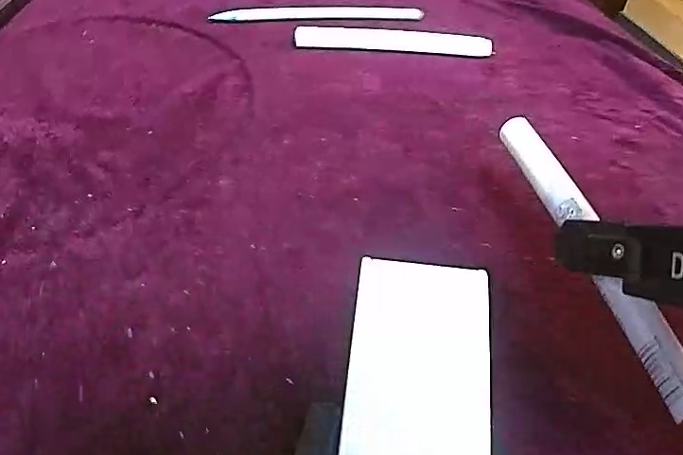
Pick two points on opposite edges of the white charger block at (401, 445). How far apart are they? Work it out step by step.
Actual size ≈ 2.4 cm
Edges: (339, 439), (490, 454)
Size in the image = √((490 - 339)² + (454 - 439)²) = 152 px
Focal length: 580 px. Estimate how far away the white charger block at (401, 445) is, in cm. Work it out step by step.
Distance from the camera = focal length × actual size / size in the image = 580 × 2.4 / 152 = 9.2 cm
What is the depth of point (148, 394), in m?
0.173
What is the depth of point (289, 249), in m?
0.225
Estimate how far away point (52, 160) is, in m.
0.237
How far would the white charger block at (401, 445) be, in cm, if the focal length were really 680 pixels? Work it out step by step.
Distance from the camera = focal length × actual size / size in the image = 680 × 2.4 / 152 = 10.7 cm
